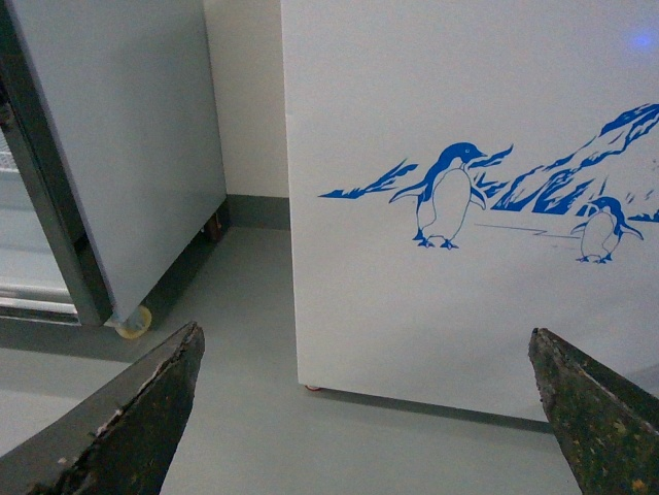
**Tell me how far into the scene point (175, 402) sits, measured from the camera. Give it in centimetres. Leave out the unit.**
8.5

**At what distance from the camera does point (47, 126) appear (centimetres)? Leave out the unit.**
52.1

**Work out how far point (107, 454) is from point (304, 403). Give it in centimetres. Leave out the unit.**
65.8

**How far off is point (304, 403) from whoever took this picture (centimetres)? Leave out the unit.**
68.4

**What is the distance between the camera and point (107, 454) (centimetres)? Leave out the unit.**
6.4

